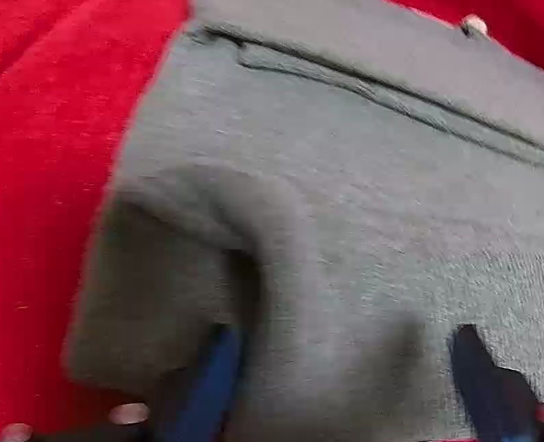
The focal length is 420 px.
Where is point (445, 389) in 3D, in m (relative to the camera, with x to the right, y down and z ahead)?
(0.063, 0.064, 0.139)

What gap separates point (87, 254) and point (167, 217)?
0.114 ft

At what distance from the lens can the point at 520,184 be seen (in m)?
0.229

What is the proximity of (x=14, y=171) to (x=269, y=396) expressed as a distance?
142 mm

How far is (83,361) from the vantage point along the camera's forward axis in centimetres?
13.0

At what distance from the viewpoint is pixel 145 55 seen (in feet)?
0.717

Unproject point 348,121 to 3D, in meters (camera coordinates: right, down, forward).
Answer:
(0.039, -0.053, 0.214)

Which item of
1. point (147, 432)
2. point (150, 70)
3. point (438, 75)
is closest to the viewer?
point (147, 432)

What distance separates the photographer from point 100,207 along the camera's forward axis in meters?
0.158

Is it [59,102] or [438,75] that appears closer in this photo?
[59,102]

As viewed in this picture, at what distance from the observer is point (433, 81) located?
0.239m

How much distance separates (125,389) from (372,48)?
23.5 cm

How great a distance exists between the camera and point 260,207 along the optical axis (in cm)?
14.7

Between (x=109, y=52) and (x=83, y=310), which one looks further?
(x=109, y=52)

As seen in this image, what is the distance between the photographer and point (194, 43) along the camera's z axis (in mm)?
210

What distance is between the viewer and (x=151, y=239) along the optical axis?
0.486ft

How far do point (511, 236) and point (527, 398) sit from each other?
14.4 cm

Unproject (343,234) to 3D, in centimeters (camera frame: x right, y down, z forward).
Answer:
(2.9, 0.6, 16.9)

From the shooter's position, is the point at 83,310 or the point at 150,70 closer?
the point at 83,310

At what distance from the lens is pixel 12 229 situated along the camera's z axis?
0.484 feet

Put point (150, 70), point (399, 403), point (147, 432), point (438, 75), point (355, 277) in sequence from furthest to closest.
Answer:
point (438, 75) → point (150, 70) → point (355, 277) → point (399, 403) → point (147, 432)

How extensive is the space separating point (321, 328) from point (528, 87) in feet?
1.147
